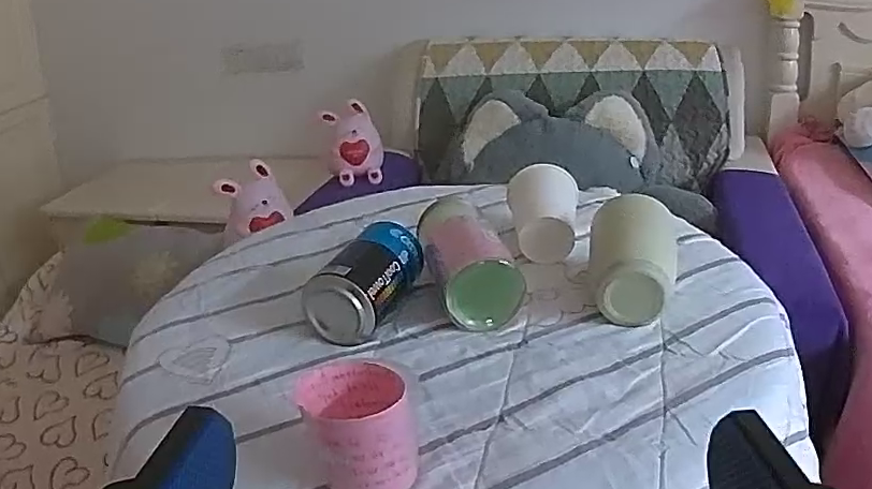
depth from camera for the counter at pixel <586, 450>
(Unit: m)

0.38 m.

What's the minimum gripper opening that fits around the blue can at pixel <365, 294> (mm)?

60 mm.

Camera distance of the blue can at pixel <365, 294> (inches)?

19 in.

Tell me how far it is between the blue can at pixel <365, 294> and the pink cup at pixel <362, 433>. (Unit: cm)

17 cm.

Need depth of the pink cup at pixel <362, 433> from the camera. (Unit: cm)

33 cm.

